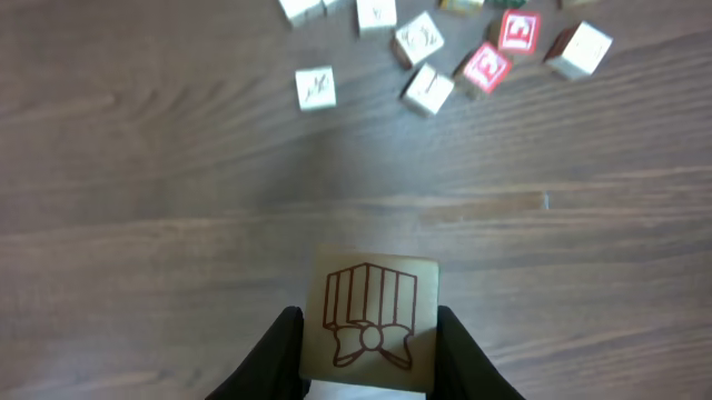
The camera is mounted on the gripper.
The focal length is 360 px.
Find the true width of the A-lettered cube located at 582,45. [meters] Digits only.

0.038

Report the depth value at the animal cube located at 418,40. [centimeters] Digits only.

28.9

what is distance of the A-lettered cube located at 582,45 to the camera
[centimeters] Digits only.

28.9

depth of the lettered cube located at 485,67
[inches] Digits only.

11.5

